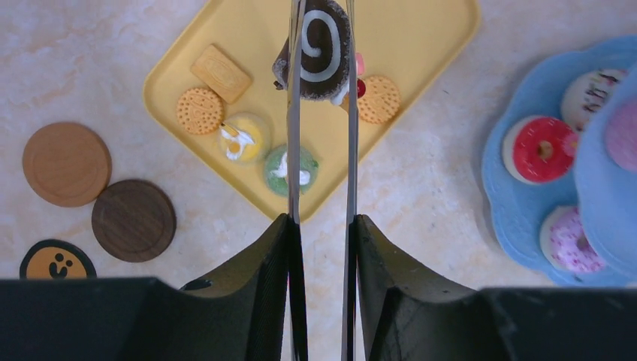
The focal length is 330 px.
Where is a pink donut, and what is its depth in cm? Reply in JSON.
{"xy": [572, 256], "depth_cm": 31.8}
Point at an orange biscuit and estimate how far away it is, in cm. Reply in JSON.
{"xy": [200, 104], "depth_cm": 32.8}
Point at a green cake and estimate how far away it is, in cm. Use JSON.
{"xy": [275, 169], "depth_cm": 31.4}
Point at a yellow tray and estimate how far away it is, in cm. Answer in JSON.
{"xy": [415, 33], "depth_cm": 33.3}
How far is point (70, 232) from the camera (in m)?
0.352
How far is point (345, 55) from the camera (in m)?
0.200
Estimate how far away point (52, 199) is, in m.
0.345
